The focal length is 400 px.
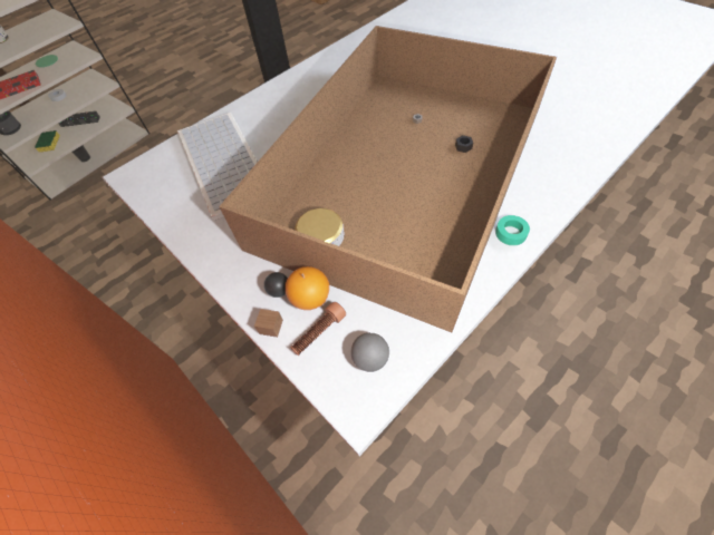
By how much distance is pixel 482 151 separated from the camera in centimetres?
83.8

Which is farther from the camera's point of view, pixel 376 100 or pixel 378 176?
pixel 376 100

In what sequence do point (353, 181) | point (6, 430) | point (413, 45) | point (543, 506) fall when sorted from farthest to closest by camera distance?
point (543, 506) → point (413, 45) → point (353, 181) → point (6, 430)

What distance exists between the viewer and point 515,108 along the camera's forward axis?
0.907 meters

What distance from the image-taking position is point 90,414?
46.6 cm

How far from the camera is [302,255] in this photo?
64.3cm

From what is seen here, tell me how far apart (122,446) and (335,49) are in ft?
3.438

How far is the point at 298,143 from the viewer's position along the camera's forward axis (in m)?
0.779

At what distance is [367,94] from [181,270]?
1.083 meters

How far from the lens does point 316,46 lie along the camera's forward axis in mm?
2532

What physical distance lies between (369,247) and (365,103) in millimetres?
427

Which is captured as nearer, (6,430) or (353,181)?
(6,430)

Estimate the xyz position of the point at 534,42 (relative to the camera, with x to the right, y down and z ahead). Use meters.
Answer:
(0.466, -0.589, 1.055)

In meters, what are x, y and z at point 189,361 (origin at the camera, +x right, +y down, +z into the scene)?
(-0.590, 0.331, 1.415)

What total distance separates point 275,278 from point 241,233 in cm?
10.2

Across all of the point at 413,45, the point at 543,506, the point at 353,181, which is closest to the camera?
the point at 353,181

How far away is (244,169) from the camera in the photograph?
2.739 feet

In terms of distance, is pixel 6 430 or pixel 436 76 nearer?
pixel 6 430

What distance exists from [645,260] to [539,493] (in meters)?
0.959

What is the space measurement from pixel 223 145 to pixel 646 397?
4.634ft

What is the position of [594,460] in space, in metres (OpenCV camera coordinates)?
(0.683, 0.558, 1.161)

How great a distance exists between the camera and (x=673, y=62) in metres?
0.967

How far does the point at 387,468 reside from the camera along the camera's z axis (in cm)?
118.6
